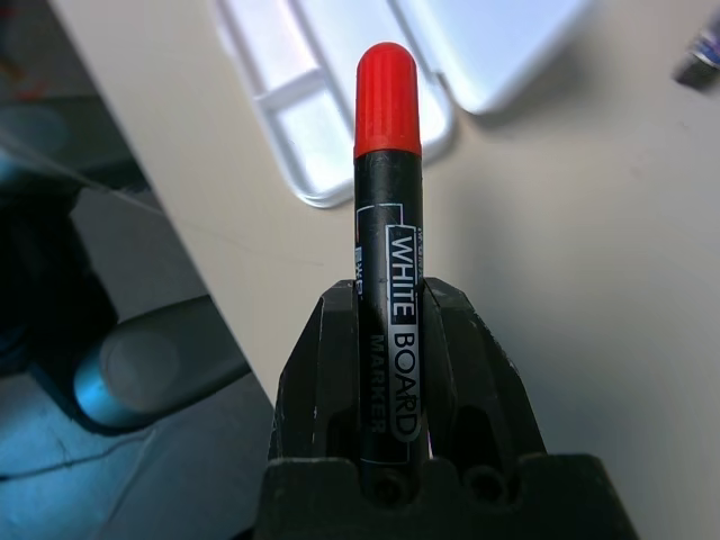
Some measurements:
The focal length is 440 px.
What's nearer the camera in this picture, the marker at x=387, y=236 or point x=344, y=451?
Point x=344, y=451

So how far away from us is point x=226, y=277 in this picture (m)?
0.243 metres

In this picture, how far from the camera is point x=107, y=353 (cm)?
36.3 centimetres

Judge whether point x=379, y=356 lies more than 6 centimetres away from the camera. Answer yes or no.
Yes

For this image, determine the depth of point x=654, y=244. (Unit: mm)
198 millimetres

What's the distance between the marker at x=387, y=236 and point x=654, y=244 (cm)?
15.4 centimetres

